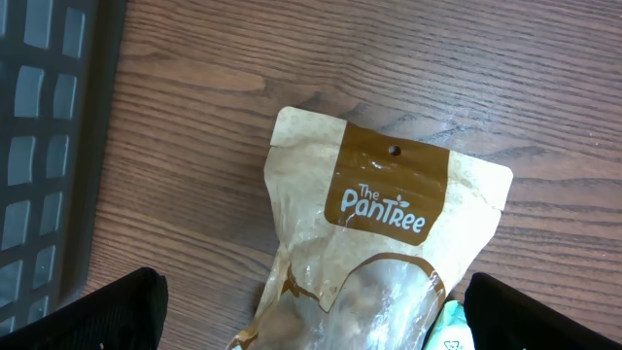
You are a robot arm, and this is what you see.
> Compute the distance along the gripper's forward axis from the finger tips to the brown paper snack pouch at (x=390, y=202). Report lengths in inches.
Approx. 3.5 inches
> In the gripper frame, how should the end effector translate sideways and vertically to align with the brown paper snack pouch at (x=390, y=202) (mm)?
Right: 46 millimetres, down: 23 millimetres
